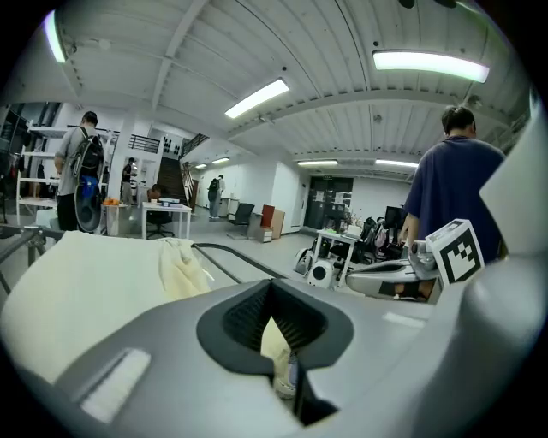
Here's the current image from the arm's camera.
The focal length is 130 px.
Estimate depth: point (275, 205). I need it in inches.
157.9 in

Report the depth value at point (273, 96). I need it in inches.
52.6 in

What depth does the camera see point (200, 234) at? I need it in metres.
3.113 m

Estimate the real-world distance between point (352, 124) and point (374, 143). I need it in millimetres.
907 mm

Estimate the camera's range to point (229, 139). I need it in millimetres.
3176 mm

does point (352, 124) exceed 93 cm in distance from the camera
yes

